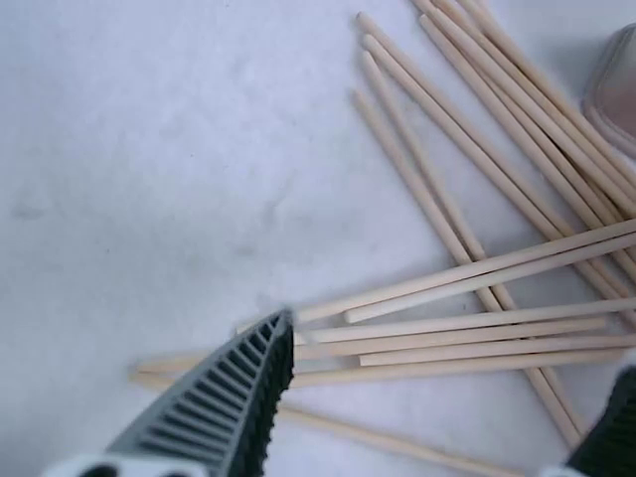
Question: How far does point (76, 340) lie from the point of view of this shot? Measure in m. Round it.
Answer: It's 0.17 m away.

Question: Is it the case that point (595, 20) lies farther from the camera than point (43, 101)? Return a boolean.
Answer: True

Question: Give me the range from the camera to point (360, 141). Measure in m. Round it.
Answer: Its depth is about 0.20 m.

